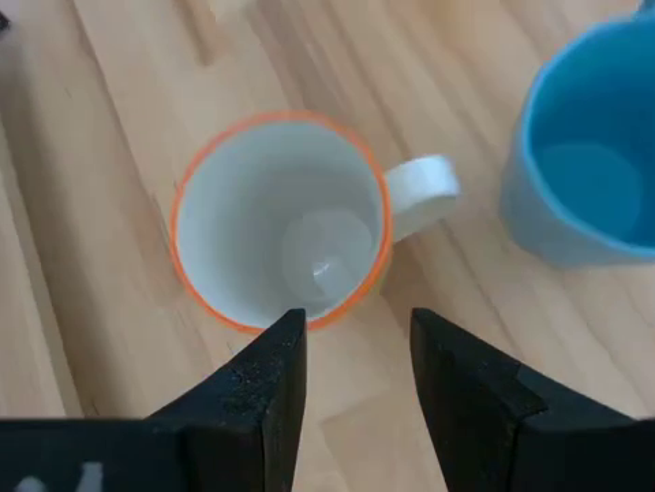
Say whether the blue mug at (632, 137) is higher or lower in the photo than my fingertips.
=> higher
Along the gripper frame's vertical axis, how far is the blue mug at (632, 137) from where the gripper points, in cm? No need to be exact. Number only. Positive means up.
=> 3
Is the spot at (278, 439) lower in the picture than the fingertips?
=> yes
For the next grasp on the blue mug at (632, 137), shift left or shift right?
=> right
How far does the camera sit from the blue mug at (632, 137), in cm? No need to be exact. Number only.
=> 21
